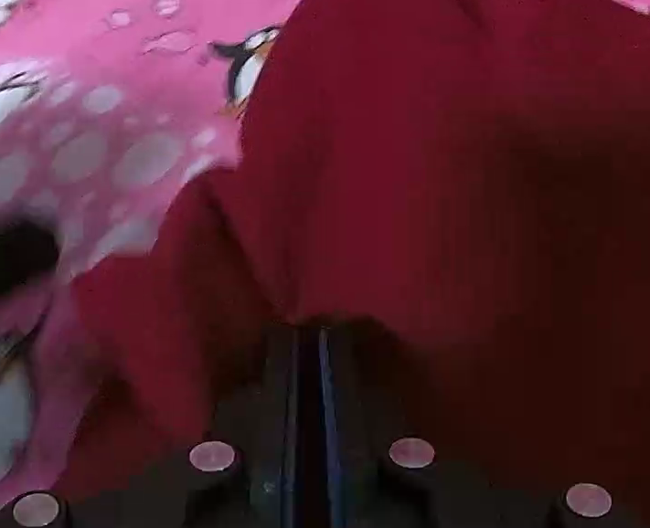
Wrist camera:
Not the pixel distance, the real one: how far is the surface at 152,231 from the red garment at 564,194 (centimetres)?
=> 11.2 centimetres.
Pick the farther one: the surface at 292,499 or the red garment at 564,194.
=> The red garment at 564,194.
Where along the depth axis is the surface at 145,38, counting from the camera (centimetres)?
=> 19.7 centimetres.
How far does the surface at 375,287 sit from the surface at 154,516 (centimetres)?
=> 6.7 centimetres.
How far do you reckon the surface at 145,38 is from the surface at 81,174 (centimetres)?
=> 6.4 centimetres.
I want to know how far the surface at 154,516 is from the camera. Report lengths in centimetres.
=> 6.5 centimetres.
